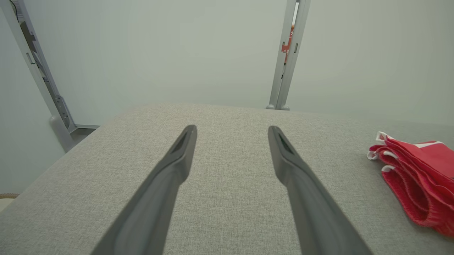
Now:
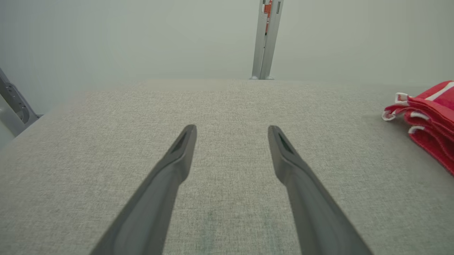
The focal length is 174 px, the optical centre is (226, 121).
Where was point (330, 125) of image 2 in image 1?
[337, 154]
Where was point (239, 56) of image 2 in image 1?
[259, 86]
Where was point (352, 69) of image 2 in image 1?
[364, 103]
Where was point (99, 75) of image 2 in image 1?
[135, 95]
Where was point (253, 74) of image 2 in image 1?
[270, 103]
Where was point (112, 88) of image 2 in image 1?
[156, 109]
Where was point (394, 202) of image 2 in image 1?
[387, 219]
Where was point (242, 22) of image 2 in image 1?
[263, 58]
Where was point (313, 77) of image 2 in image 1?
[326, 108]
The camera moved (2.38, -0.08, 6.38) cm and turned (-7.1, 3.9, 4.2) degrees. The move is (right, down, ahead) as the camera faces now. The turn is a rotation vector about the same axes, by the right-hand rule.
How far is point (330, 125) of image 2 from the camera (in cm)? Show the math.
In image 1: (337, 154)
Lens distortion: small
Corrected for the turn = (337, 154) rotated by (7.1, -3.9, -4.2) degrees = (321, 124)
Shift in x = 321 - 330 = -9 px, too small to triangulate
Depth by eye ~ 24.6 cm
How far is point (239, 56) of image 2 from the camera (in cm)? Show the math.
In image 1: (259, 86)
Lens distortion: small
Corrected for the turn = (259, 86) rotated by (7.1, -3.9, -4.2) degrees = (244, 61)
Shift in x = 244 - 239 = 5 px, too small to triangulate
Depth by eye ~ 65.5 cm
